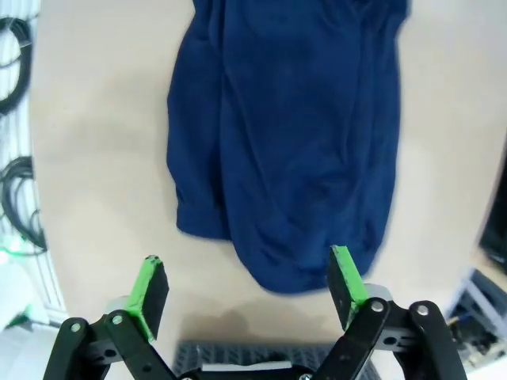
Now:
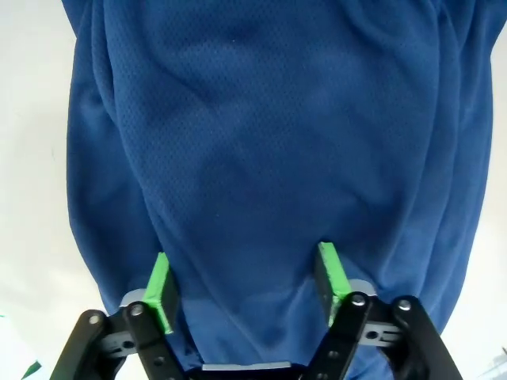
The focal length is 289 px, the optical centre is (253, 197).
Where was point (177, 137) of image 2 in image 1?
[247, 54]
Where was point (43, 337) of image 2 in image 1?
[77, 225]
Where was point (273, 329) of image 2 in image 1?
[277, 175]
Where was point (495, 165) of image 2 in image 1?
[409, 105]
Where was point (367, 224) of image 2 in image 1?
[329, 112]
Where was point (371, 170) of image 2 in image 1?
[330, 85]
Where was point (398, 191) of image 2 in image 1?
[344, 98]
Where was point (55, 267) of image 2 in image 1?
[127, 143]
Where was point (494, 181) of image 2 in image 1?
[410, 115]
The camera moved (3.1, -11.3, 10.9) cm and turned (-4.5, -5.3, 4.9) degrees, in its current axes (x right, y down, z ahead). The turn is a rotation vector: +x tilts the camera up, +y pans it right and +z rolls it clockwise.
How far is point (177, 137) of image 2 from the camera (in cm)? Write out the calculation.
In image 1: (247, 54)
Lens distortion: too large to triangulate
Depth ~ 10.0 cm
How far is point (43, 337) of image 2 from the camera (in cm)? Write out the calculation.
In image 1: (77, 225)
Lens distortion: too large to triangulate
Depth ~ 20.5 cm
